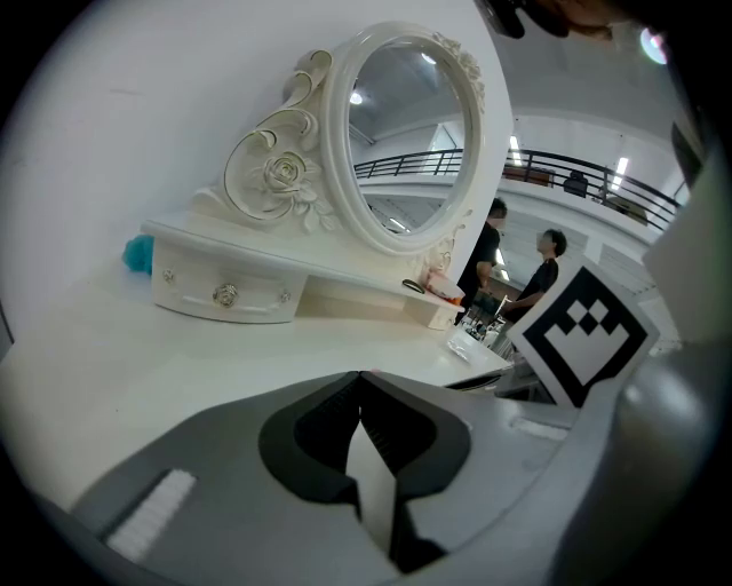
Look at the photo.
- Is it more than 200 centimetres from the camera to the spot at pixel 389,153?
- Yes.
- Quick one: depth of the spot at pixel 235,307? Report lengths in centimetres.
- The spot at pixel 235,307 sits about 16.0 centimetres away.
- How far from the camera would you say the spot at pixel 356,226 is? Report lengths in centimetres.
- About 32.1 centimetres from the camera.
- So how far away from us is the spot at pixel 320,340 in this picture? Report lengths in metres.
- That's 0.220 metres.
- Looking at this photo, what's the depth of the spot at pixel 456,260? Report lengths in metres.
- Estimated at 0.642 metres.
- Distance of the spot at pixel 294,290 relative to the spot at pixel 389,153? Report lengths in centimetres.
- It comes to 564.5 centimetres.
